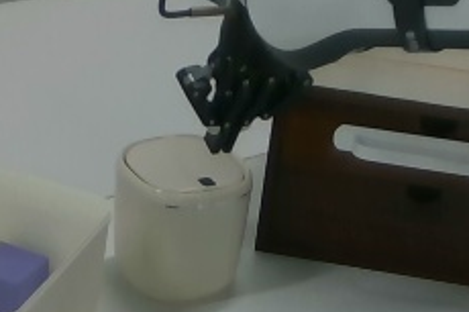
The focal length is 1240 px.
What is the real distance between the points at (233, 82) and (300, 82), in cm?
7.1
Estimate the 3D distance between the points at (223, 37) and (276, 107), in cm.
10.5
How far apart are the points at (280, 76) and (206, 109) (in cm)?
7.0
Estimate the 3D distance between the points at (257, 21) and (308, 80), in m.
0.255
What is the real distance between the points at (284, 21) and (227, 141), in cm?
31.7
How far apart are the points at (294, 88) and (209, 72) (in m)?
0.093
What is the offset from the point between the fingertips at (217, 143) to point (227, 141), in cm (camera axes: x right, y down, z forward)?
0.9, -0.1, -0.8
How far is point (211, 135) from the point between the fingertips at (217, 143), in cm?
2.7
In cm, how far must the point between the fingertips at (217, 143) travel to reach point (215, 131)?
3.1
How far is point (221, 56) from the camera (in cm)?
104.3
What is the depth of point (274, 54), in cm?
101.5
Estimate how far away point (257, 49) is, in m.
1.015
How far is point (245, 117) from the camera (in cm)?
111.2
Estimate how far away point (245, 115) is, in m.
1.110
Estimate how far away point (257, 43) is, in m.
1.010
